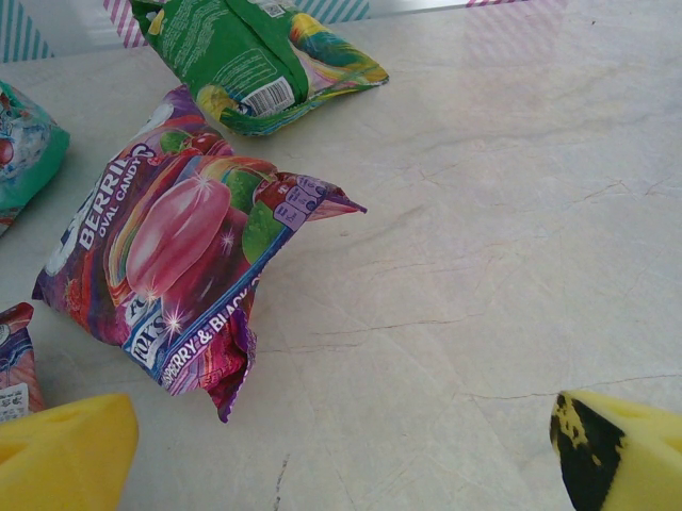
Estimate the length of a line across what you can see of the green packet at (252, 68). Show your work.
Physical size: about 14.9 cm
Endpoints: (171, 68), (384, 68)
Size in pixels = 384 - 171 = 213 px
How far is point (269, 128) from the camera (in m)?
0.265
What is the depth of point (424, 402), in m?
0.159
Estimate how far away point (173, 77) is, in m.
0.364
